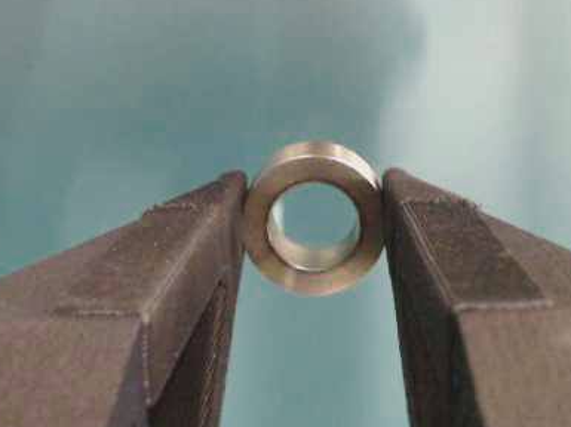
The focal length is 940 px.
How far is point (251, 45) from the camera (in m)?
0.27
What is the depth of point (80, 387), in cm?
7.3
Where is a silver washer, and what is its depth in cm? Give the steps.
Position in the image: (304, 270)
Edge pixels: (313, 141), (313, 294)
Apparent size = 294 - 141 = 153 px
Physical size ≈ 2.6 cm
Distance from the camera = focal length · physical size / apparent size = 940 · 2.6 / 153 = 16.0 cm
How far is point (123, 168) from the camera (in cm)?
24.6
